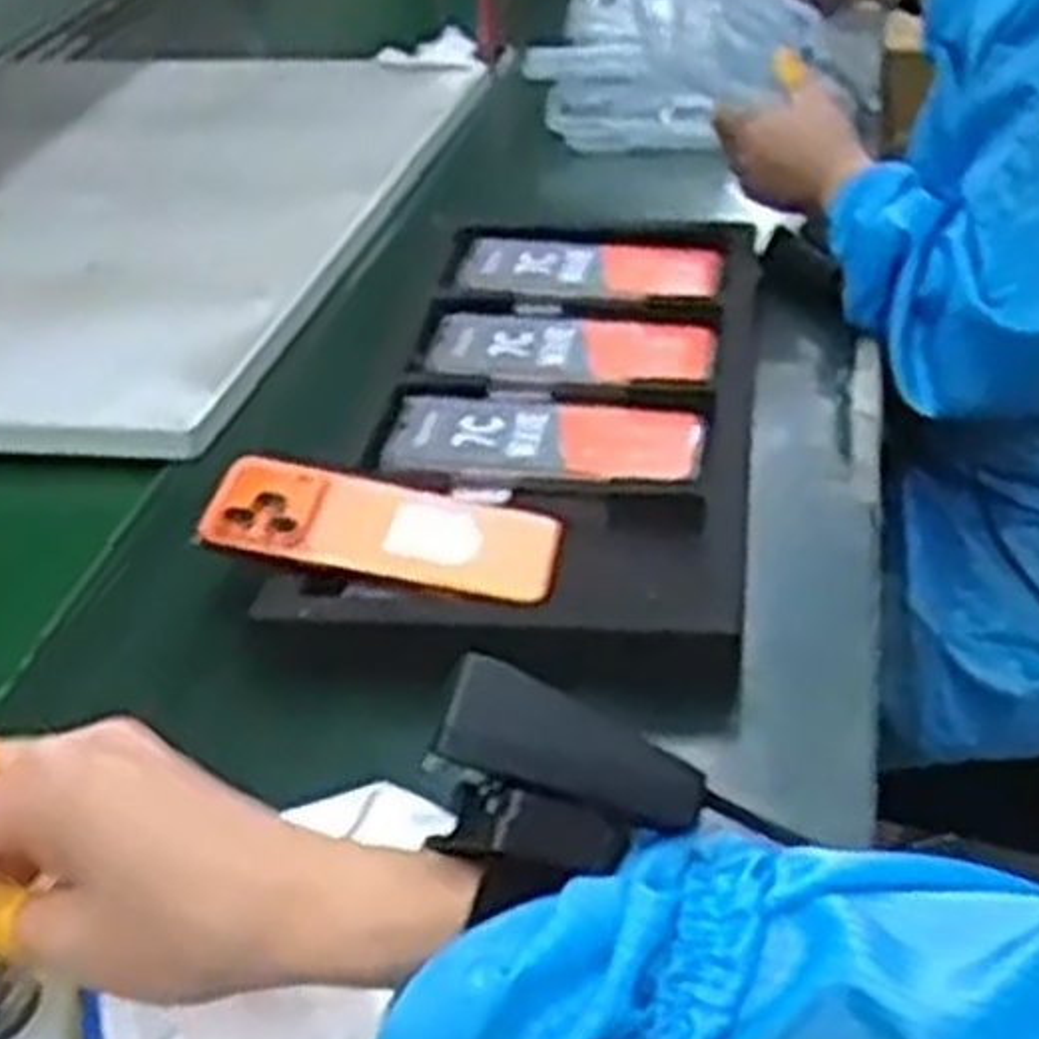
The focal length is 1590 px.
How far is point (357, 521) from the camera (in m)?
0.760
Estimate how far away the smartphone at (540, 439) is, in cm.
85.7
